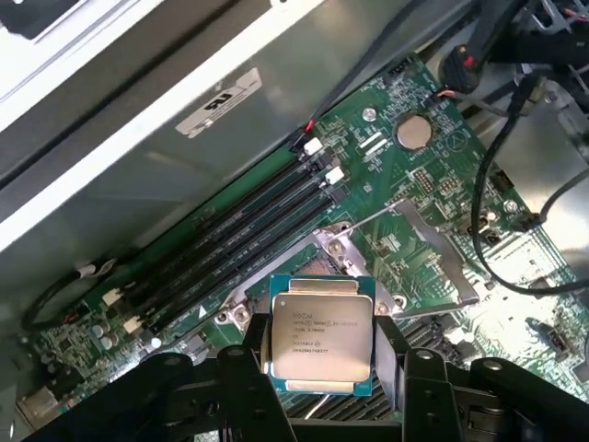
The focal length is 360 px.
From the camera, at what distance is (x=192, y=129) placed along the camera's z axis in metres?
0.116

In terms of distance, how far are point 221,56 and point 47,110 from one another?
36 millimetres

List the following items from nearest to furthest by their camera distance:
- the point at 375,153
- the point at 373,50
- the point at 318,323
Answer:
the point at 318,323 → the point at 373,50 → the point at 375,153

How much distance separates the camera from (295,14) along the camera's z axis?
7.0 centimetres

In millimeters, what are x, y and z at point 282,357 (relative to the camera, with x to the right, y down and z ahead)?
(-5, 51, 138)

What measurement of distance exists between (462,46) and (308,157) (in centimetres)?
9.6

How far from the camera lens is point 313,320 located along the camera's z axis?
138mm

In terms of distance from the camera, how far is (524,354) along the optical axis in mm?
220

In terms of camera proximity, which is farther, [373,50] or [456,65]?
[456,65]

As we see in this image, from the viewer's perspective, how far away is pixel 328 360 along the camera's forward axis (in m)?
0.137

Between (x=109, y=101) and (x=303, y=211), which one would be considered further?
(x=303, y=211)

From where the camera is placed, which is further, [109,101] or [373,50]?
[373,50]

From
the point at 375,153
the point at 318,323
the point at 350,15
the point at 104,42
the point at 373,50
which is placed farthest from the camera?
the point at 375,153

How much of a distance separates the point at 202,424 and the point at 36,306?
0.128 metres

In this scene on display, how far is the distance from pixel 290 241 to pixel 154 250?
0.086 m

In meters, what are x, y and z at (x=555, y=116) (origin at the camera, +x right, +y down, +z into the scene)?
(0.165, -0.069, 0.226)

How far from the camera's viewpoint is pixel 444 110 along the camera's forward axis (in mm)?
216

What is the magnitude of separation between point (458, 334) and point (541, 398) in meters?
0.128

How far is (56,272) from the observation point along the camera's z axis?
0.169 meters

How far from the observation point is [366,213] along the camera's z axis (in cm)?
22.0

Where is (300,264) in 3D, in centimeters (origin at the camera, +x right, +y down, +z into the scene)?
(0.4, 2.4, 22.1)

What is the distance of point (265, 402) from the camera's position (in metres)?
0.079
